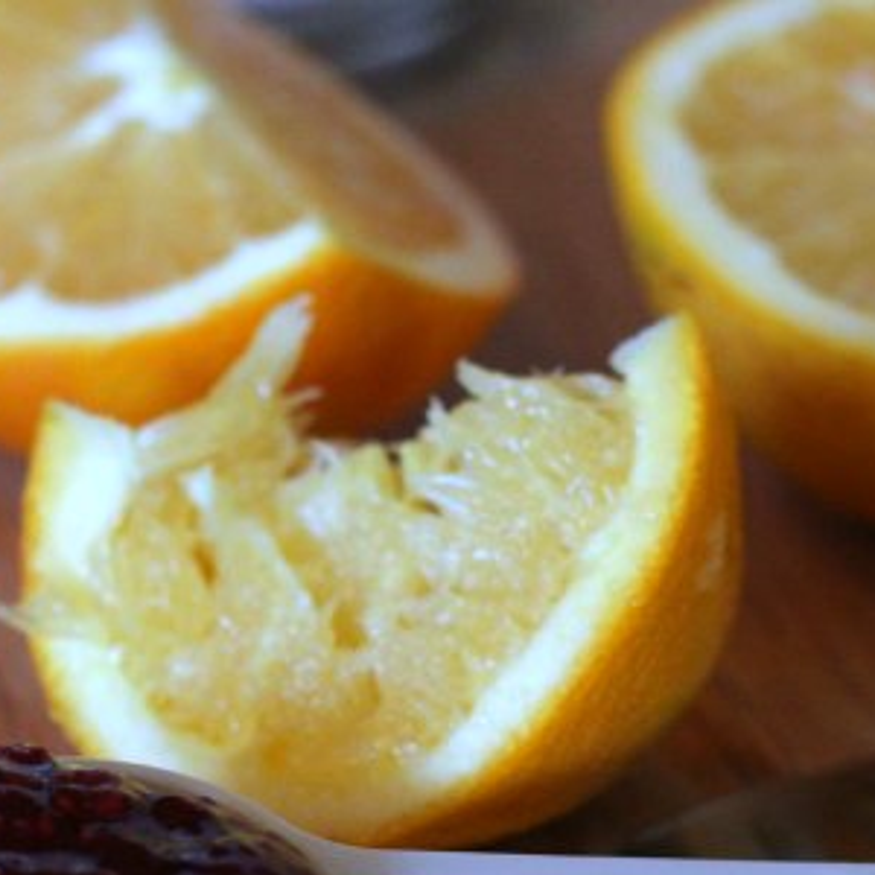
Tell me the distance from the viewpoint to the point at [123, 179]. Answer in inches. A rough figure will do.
15in

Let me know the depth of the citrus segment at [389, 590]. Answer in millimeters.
330mm

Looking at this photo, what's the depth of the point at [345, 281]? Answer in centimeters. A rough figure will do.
36cm

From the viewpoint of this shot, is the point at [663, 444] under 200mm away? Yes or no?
no

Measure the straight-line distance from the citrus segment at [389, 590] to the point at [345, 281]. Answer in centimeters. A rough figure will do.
4cm

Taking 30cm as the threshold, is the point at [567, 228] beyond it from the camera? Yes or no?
yes

